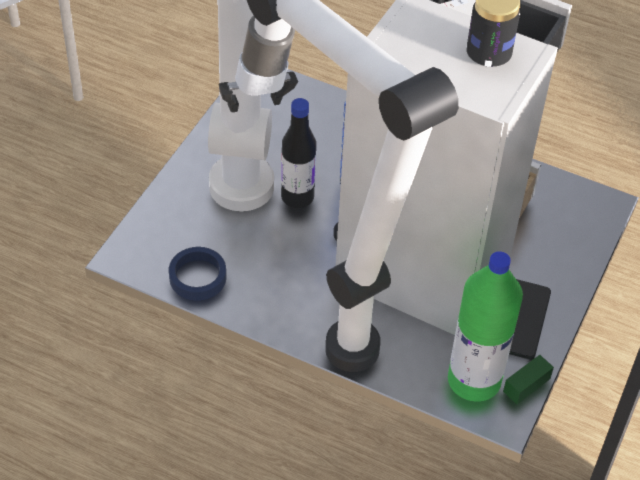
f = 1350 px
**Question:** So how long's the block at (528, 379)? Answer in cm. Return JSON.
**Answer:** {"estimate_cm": 8}

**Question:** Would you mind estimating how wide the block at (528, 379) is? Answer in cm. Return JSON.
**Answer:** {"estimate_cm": 4}

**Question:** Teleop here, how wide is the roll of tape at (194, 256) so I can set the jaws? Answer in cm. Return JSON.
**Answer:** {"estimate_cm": 9}

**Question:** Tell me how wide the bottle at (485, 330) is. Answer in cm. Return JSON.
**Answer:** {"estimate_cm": 9}

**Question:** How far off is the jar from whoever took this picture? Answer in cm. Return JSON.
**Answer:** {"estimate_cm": 185}

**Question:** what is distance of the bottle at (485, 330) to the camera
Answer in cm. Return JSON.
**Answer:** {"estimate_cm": 201}

